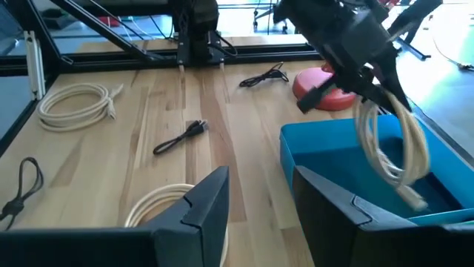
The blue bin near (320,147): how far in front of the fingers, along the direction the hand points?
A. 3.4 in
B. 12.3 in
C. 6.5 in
B.
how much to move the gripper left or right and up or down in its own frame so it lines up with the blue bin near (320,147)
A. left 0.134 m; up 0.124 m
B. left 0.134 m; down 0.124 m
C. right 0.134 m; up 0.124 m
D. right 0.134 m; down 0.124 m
D.
